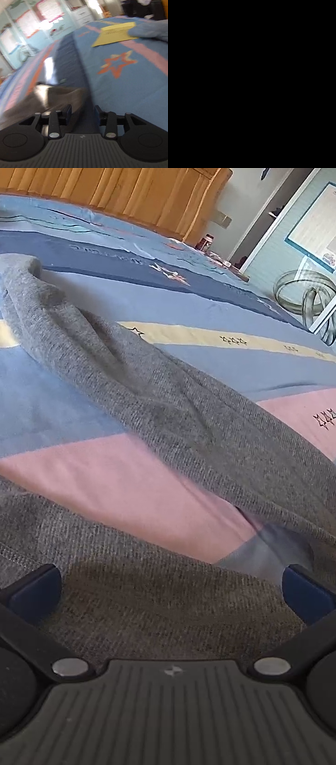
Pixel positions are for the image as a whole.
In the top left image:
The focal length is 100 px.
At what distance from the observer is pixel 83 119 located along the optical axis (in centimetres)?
17.5

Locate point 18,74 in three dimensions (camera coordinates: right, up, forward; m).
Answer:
(-0.725, 0.105, 0.899)

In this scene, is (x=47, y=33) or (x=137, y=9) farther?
(x=47, y=33)

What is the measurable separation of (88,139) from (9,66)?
2939 mm

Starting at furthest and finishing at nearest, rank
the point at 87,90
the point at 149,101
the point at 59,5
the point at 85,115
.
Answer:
the point at 59,5, the point at 87,90, the point at 85,115, the point at 149,101

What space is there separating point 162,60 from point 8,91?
968 mm

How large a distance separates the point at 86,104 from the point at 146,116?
0.393 ft

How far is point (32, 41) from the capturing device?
1.927m

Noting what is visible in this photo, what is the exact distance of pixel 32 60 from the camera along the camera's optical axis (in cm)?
102.6

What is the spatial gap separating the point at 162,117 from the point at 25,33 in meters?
2.581

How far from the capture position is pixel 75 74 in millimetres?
311

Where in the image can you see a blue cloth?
(160, 30)

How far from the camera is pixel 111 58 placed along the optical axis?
28.4 cm

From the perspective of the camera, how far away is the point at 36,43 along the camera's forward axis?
199.1cm

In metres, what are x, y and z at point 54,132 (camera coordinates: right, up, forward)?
(-0.021, -0.035, 0.061)

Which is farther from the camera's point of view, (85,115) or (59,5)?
(59,5)

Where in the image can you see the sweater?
(57, 95)

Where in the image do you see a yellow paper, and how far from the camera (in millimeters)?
(115, 33), 414 millimeters

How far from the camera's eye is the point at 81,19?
1883 millimetres

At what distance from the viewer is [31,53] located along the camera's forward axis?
82.04 inches
